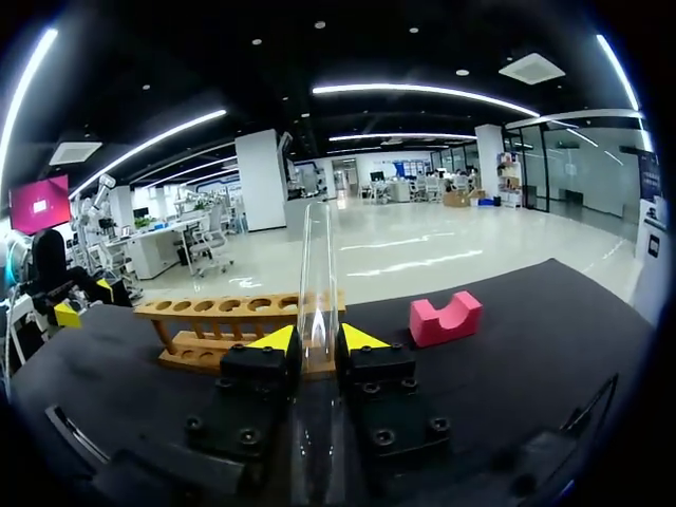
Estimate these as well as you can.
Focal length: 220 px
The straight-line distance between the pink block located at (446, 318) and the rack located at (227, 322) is 23 cm.
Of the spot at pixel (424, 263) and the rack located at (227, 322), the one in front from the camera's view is the rack located at (227, 322).
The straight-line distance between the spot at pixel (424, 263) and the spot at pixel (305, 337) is 261 cm.
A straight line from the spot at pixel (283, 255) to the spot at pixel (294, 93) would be 263 cm long.
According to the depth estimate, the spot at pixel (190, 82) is 202 cm from the camera.
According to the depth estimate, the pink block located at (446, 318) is 22 cm from the camera.
